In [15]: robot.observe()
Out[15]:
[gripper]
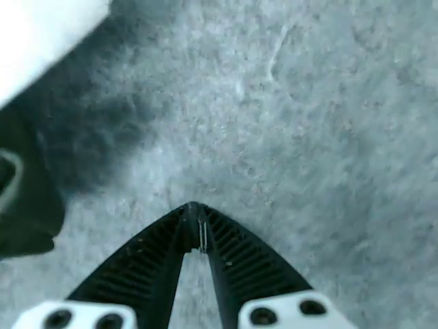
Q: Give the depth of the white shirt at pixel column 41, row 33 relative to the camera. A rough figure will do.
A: approx. 7 cm
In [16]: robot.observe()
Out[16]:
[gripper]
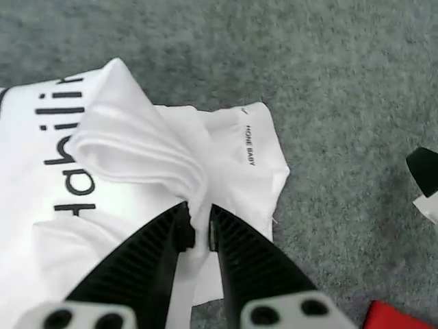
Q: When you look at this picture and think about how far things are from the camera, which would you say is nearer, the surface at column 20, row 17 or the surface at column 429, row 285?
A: the surface at column 20, row 17
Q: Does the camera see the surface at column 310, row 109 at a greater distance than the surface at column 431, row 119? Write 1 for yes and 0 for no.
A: 0
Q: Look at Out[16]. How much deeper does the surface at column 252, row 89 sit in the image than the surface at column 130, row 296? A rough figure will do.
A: approx. 15 cm
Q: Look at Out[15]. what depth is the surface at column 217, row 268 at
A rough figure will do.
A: approx. 9 cm
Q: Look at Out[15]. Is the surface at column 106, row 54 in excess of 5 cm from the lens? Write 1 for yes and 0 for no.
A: 1
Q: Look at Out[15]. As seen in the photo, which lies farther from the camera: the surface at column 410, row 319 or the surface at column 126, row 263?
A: the surface at column 410, row 319
